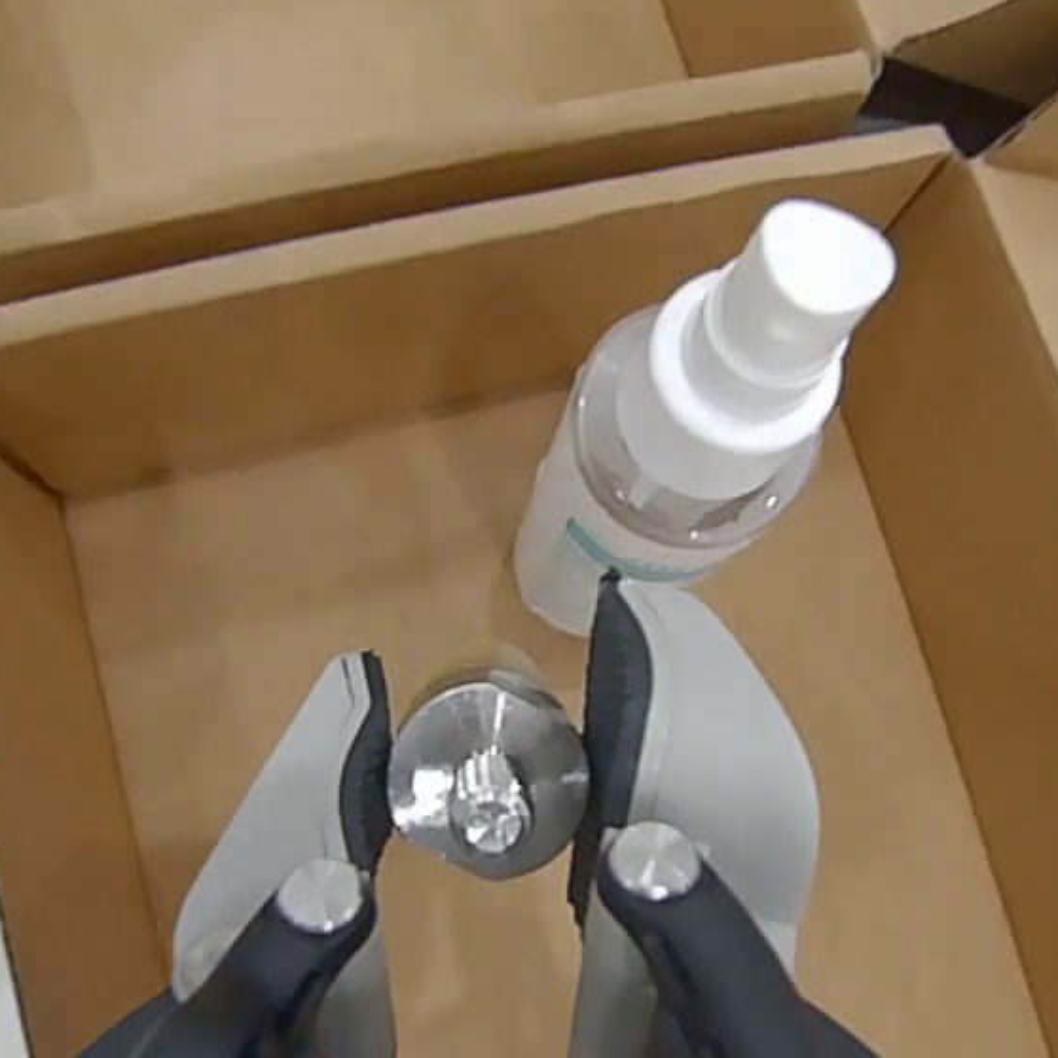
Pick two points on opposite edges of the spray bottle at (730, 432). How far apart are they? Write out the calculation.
True span ~ 3.9 cm
Edge pixels: (579, 368), (815, 468)
Span in the image = sqrt((815 - 579)**2 + (468 - 368)**2) = 256 px
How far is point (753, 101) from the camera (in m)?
0.182
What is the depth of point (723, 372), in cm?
11.1
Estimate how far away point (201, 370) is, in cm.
18.8
